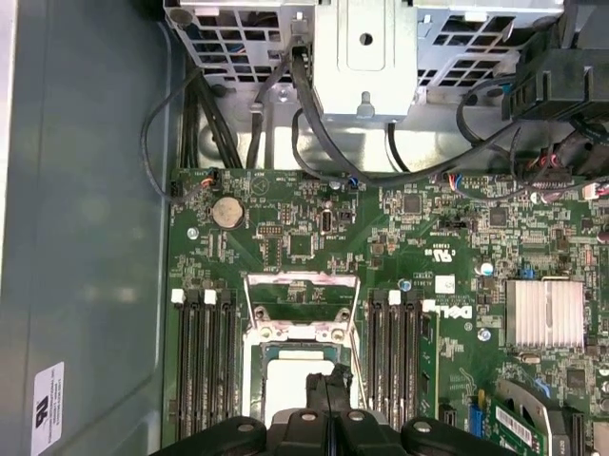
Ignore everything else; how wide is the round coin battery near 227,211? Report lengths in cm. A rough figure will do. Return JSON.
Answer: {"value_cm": 2}
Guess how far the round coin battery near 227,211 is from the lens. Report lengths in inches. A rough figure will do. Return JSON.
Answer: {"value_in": 10}
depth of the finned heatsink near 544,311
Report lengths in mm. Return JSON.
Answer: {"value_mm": 241}
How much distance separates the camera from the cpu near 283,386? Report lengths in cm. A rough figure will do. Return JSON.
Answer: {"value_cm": 24}
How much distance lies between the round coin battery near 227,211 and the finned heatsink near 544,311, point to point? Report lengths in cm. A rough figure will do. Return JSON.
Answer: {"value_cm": 22}
